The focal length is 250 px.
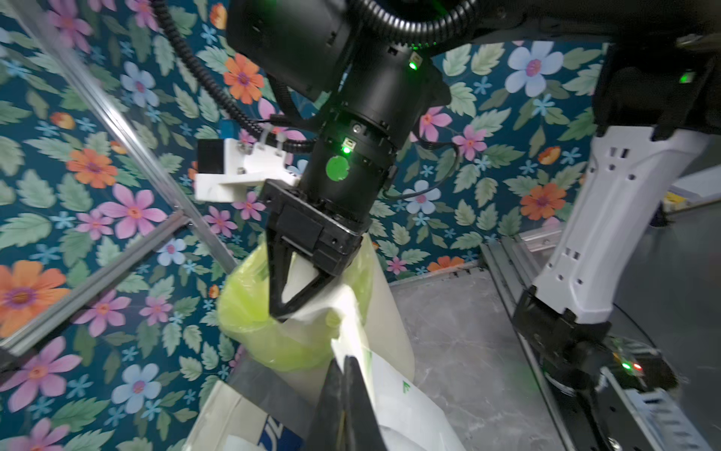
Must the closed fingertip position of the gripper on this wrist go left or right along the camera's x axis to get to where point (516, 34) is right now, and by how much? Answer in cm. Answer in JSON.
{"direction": "right", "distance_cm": 10.5}

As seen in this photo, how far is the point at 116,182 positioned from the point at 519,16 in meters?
0.808

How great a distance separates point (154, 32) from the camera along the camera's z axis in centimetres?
52.5

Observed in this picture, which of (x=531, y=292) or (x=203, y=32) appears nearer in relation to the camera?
(x=531, y=292)

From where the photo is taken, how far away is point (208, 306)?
0.738m

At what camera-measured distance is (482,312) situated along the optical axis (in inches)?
20.63

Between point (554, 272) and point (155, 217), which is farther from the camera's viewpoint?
point (155, 217)

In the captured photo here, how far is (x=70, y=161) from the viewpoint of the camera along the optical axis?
0.544m

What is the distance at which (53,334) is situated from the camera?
459 mm

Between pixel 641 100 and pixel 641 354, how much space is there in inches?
13.66

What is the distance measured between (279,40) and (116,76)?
27.79 inches

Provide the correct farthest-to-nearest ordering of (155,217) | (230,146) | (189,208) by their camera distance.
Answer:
(189,208) > (155,217) > (230,146)

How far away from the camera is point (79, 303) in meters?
0.486

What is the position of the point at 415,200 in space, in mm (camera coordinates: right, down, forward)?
(168, -64, 630)

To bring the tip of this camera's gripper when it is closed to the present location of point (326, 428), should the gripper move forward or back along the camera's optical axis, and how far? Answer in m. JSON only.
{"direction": "back", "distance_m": 0.033}

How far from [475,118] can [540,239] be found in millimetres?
316

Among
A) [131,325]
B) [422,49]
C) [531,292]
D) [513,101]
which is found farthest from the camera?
[131,325]

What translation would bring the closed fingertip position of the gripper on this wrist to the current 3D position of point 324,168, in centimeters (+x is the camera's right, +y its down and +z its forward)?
(-1.6, -8.7, 7.3)

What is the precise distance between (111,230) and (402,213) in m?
0.687

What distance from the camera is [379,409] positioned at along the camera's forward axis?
3.10 inches

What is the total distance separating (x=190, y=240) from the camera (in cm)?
74.0

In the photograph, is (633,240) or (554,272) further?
(554,272)

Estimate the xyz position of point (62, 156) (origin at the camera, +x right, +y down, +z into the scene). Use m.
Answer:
(-0.607, -0.141, 0.534)

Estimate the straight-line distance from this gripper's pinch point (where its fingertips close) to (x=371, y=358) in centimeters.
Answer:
1.2

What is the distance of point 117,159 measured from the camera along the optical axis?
62.7 cm

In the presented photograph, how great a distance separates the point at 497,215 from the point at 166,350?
0.866m

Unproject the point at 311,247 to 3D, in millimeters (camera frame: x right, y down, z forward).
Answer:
(-24, 12, 167)
